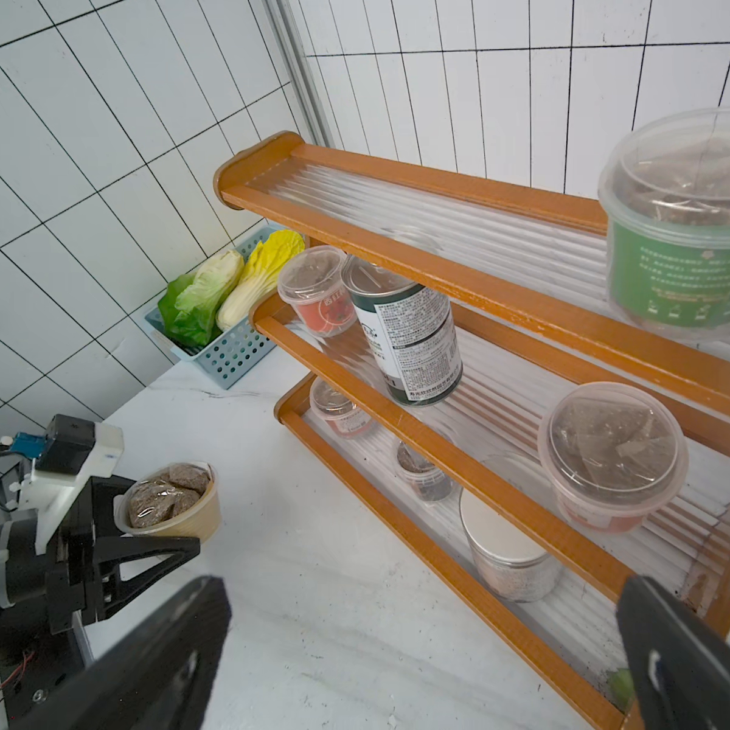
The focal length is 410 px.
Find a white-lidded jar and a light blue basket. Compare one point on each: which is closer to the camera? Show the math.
White-lidded jar: pixel (614, 452), depth ~ 23.5 cm
Light blue basket: pixel (241, 345), depth ~ 66.1 cm
Comparison: 23.5 < 66.1
Answer: white-lidded jar
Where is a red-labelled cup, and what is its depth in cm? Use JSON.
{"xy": [310, 287], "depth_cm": 40.4}
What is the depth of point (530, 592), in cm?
34.8
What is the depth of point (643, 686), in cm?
8.7
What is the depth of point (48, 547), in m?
0.31
